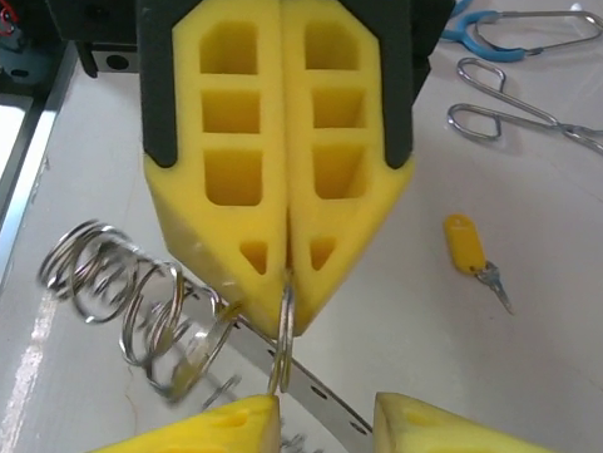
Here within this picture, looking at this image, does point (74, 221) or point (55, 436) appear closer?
point (55, 436)

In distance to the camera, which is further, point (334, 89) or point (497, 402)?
point (497, 402)

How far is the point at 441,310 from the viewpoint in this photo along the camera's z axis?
29.9cm

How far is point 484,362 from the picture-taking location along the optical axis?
0.285m

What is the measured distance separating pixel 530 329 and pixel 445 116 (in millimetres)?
185

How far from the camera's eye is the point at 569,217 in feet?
1.189

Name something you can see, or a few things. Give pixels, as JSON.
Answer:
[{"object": "silvery linked-loop metal keyring", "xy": [136, 305]}]

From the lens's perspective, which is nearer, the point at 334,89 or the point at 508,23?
the point at 334,89

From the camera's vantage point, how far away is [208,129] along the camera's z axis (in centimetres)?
9.6

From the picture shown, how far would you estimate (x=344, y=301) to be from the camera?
0.958 ft

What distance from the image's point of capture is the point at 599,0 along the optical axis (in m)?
0.564

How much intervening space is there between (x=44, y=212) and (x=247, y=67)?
0.781ft

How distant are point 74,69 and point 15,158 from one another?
86mm

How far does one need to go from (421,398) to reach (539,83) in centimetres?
33.0

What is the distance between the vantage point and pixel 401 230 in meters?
0.329

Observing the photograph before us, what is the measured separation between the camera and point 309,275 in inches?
3.59

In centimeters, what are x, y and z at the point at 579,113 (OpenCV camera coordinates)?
(25.2, -10.2, 43.7)

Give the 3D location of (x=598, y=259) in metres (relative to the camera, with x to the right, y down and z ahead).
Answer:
(0.215, 0.024, 0.346)
